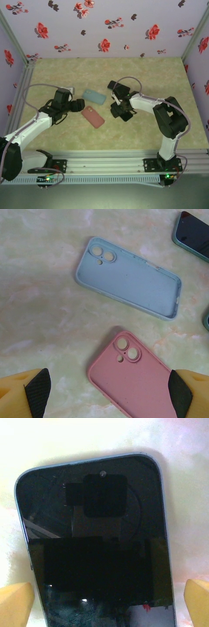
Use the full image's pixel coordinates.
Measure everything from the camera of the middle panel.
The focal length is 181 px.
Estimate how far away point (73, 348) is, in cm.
20.7
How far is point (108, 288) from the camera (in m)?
0.238
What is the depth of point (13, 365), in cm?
18.5
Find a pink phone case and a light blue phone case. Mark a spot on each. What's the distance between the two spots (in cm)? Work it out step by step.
Pink phone case: at (135, 380), depth ≈ 21.6 cm
Light blue phone case: at (130, 278), depth ≈ 25.2 cm
Gap in the image plane ≈ 12.8 cm
Depth gap = 25.2 − 21.6 = 3.6 cm
Straight-line distance = √(gap in the image plane² + depth gap²) = √(12.8² + 3.6²) = 13.3 cm
